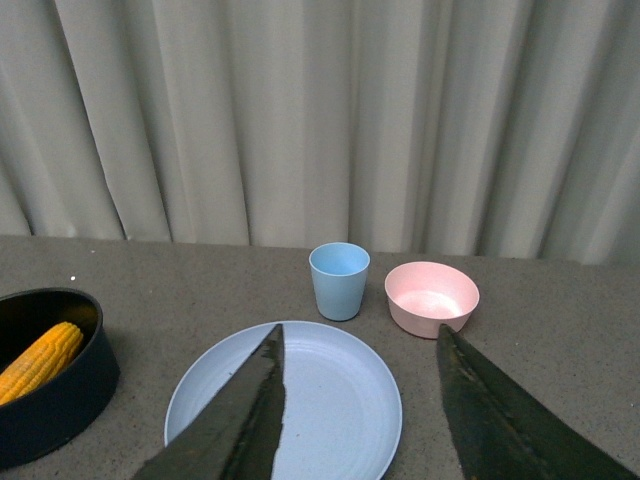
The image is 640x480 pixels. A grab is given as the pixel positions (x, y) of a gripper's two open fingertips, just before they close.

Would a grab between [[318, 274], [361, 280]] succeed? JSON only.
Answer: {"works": false, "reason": "too_narrow"}

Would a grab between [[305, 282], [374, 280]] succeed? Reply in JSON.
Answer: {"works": true}

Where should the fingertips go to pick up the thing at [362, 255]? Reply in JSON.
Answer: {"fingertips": [[305, 275], [373, 277]]}

